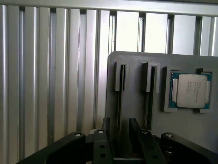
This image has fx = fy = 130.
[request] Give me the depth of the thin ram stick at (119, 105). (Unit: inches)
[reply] 6.9 inches
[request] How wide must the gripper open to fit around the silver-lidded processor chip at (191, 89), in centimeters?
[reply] 3.7 centimeters
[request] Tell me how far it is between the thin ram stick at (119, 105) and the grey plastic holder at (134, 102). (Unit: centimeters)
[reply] 2.1 centimeters
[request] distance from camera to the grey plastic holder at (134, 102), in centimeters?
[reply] 18.0 centimeters
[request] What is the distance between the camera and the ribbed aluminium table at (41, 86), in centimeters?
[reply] 18.1 centimeters
